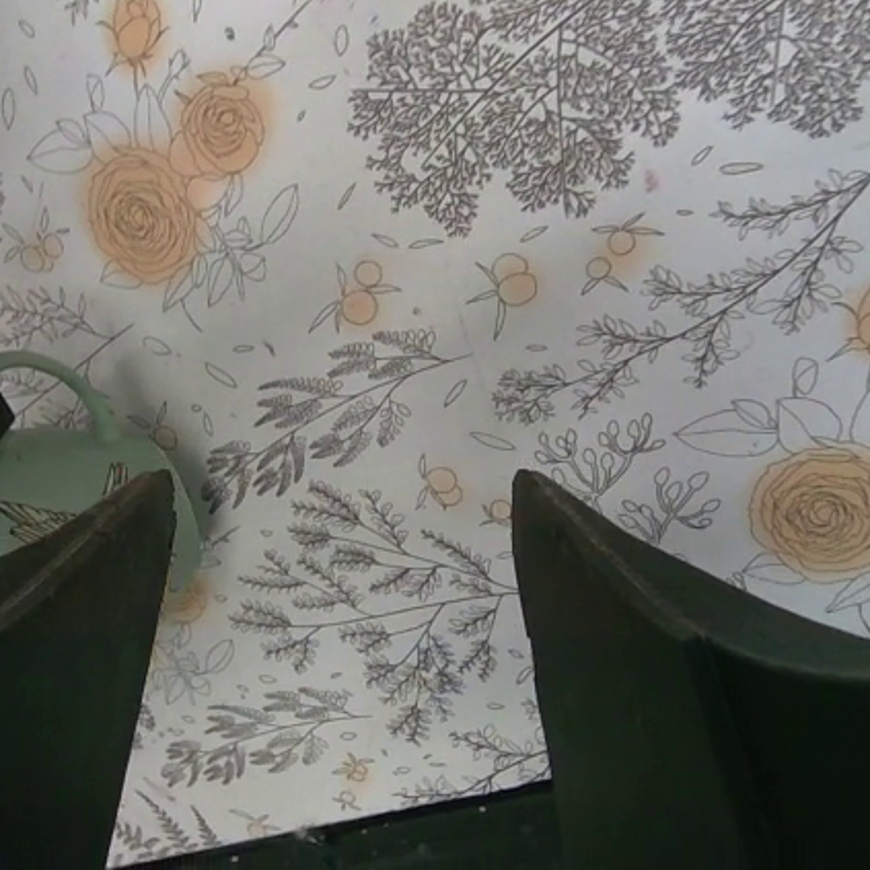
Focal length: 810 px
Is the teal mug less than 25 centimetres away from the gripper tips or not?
yes

